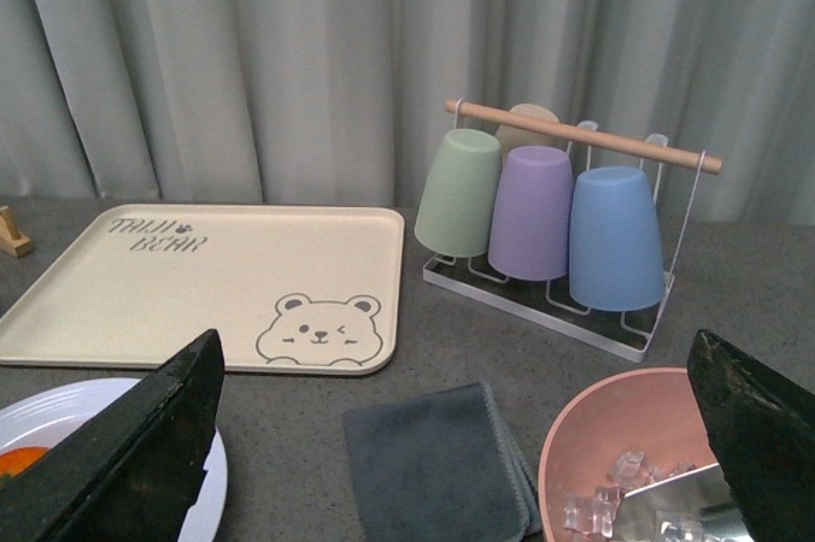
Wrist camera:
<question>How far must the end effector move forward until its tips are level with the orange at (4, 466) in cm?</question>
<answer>Around 17.7 centimetres forward.</answer>
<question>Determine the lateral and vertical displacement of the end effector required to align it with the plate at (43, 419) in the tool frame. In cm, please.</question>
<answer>27.7 centimetres to the left and 27.5 centimetres down, then it's aligned.</answer>
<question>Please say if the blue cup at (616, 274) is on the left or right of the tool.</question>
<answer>Right.</answer>
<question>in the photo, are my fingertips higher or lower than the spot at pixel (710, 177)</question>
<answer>The fingertips are lower in the photo.</answer>
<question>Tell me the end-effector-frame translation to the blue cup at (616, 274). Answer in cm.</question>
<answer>The TCP reaches the blue cup at (616, 274) after a tool-frame translation of 16.7 centimetres to the right, 19.8 centimetres down and 29.6 centimetres forward.</answer>
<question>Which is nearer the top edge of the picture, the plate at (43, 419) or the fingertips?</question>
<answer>The fingertips are closer to the top edge than the plate at (43, 419).</answer>
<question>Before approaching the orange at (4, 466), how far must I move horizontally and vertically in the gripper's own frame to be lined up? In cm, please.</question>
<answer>To center the orange at (4, 466) on the tool axis, the gripper moves 28.7 centimetres to the left and 28.1 centimetres down.</answer>
